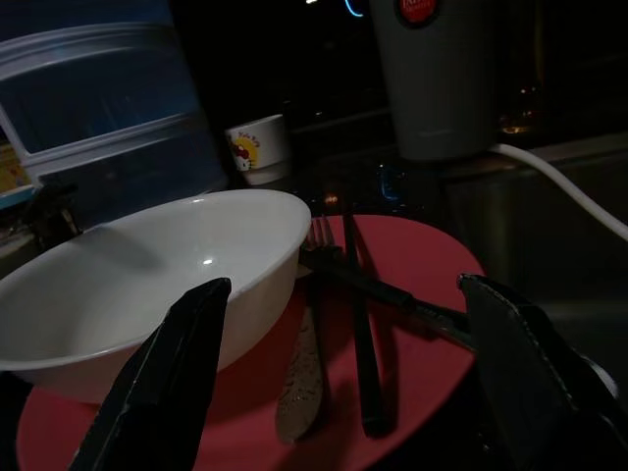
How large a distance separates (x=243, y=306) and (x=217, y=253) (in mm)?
121

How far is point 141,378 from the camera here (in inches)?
2.69

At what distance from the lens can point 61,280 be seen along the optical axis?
0.688 feet

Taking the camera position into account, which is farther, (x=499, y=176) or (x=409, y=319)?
(x=499, y=176)

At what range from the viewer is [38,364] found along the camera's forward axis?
0.123m

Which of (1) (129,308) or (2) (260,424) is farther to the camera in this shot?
(1) (129,308)

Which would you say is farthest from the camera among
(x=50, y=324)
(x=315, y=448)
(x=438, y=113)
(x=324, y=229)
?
(x=438, y=113)

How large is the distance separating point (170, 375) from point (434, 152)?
0.419m

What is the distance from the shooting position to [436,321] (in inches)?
5.88

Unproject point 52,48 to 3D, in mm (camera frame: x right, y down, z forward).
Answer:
(-273, -188, 418)

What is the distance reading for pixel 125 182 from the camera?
481 mm

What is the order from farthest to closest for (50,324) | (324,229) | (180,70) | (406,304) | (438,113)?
(180,70) → (438,113) → (324,229) → (50,324) → (406,304)

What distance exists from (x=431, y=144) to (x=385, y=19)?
0.139 metres

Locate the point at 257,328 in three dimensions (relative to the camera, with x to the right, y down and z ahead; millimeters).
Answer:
(-21, 38, 150)

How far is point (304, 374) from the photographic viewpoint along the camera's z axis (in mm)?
152

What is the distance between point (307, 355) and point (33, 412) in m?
0.109

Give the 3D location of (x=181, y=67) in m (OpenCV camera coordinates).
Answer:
(-0.175, -0.214, 0.527)

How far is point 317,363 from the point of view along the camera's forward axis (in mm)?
157

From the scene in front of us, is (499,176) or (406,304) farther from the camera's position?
(499,176)

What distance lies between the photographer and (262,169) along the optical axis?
0.547m

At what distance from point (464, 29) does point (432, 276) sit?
1.019 ft

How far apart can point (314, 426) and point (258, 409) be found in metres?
0.030

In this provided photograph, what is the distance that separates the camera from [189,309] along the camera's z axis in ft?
0.277
